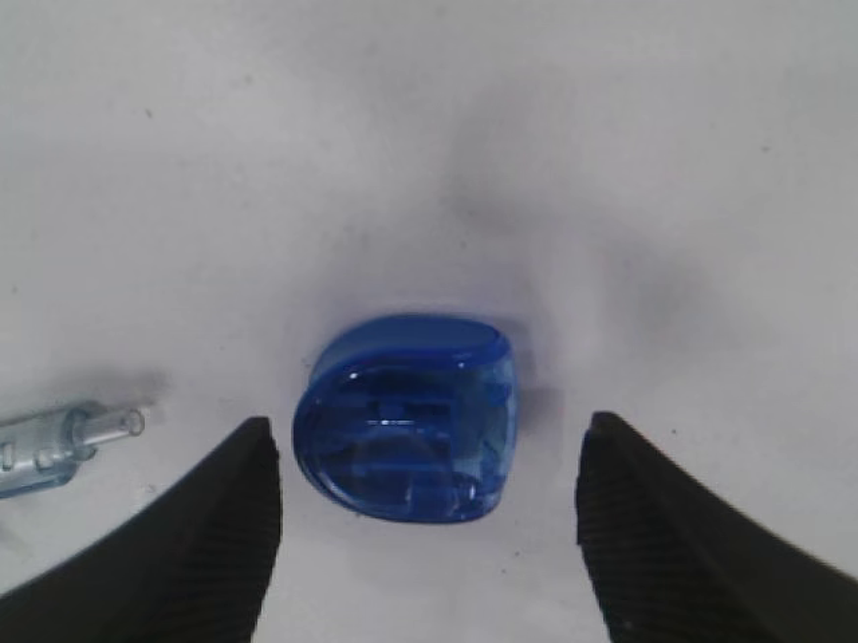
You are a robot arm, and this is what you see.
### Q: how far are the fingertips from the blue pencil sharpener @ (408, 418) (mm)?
6

